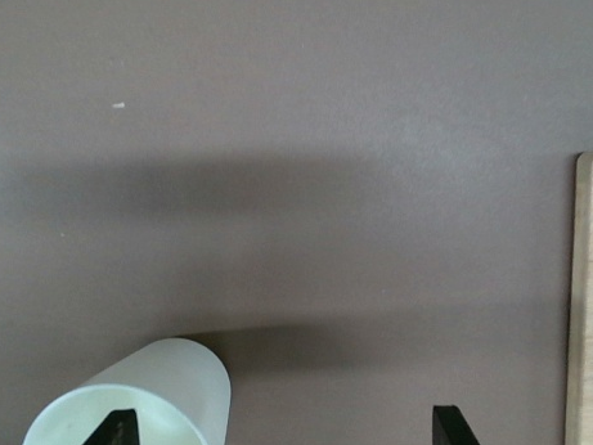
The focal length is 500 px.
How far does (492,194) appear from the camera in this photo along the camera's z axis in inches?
9.69

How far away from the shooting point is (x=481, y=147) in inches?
9.61

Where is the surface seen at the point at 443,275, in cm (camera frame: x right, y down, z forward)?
(7.5, 2.7, 25.2)

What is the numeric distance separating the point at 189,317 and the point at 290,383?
0.064m

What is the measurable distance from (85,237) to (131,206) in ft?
0.098

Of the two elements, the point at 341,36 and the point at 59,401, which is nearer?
the point at 59,401

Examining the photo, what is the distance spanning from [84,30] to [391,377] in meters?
0.235

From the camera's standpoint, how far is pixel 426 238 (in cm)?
25.0

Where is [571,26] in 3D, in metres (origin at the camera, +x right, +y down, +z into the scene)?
(0.133, -0.095, 0.236)

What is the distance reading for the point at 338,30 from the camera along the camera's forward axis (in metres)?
0.243

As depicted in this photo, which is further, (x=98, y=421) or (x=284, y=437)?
(x=284, y=437)

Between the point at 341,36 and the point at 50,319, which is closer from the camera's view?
the point at 341,36

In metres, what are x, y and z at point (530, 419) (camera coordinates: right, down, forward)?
(0.125, 0.105, 0.256)

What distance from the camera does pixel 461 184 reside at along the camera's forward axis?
9.71 inches

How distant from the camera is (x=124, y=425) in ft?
0.458

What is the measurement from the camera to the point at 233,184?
25.4 cm

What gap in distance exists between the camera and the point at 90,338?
0.267 metres

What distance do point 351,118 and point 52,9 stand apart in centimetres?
15.7

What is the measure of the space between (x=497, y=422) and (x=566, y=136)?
0.153 meters

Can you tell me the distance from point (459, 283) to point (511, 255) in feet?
0.097

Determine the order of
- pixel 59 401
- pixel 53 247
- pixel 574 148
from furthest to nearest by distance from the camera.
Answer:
pixel 53 247 > pixel 574 148 > pixel 59 401

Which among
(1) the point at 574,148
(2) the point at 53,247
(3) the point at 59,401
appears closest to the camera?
(3) the point at 59,401

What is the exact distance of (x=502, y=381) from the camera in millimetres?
255
